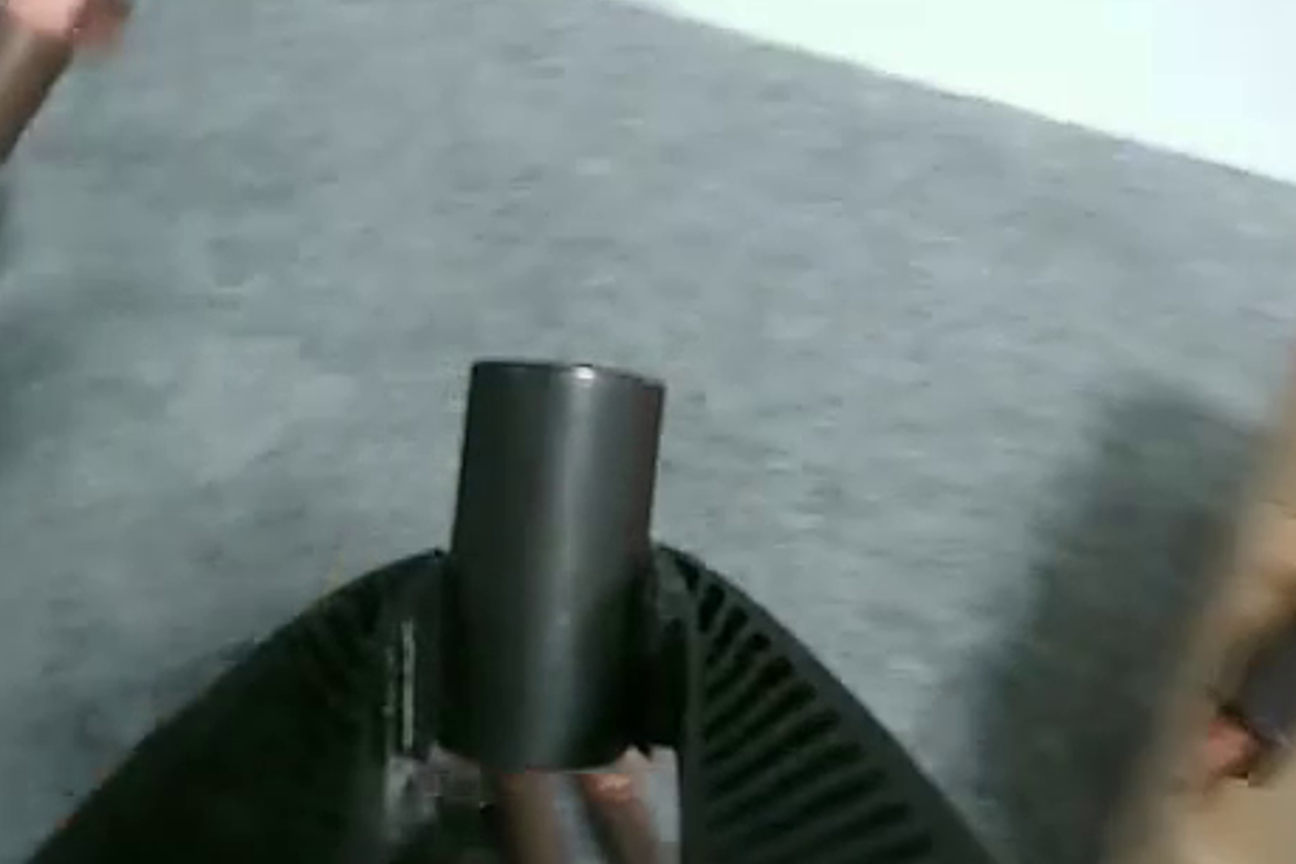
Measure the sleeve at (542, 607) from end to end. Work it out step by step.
True span ~ 3.8 cm
Opposite edges: (524, 769), (571, 365)
Span in pixels = sqrt((571 - 524)**2 + (769 - 365)**2) = 407 px
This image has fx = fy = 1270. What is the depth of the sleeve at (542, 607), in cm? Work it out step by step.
Distance from the camera = focal length * true span / span in pixels = 1270 * 3.8 / 407 = 11.9 cm
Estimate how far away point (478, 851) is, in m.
0.205
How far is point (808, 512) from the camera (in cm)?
27.2
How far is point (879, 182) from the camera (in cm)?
38.3
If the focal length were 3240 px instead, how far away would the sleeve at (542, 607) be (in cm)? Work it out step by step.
Distance from the camera = focal length * true span / span in pixels = 3240 * 3.8 / 407 = 30.3 cm
